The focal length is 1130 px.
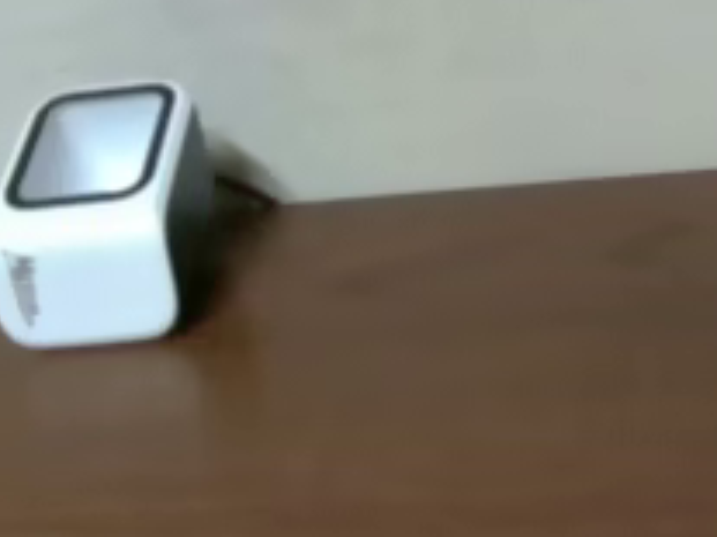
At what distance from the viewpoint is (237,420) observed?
440 millimetres

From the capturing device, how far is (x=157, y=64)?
603 millimetres

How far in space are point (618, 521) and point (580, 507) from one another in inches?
0.55

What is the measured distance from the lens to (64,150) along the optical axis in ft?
1.759

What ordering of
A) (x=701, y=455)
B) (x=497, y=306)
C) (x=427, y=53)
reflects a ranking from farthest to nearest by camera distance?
(x=427, y=53) > (x=497, y=306) > (x=701, y=455)

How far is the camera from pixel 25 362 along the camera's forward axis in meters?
0.518

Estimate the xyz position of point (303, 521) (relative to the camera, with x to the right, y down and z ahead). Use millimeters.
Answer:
(-18, 86, 378)

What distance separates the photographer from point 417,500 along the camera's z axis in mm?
375

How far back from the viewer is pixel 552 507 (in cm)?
35.7

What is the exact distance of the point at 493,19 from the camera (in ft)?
1.824

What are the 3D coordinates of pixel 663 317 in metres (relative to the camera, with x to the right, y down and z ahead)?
(0.124, 0.020, 0.446)

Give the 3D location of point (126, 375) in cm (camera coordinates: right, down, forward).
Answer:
(-9.7, 4.7, 49.0)

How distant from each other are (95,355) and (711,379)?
10.59 inches

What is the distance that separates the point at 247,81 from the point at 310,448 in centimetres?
24.6

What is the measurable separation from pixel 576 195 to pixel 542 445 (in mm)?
208

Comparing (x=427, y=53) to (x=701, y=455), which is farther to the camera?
(x=427, y=53)

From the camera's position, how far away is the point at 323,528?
372 mm

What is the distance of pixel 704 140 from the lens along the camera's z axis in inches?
22.04

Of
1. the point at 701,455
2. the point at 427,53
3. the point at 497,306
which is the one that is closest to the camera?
the point at 701,455

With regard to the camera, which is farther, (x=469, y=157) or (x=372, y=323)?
(x=469, y=157)

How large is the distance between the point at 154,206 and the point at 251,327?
6.7cm

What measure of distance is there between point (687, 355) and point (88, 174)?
0.900ft
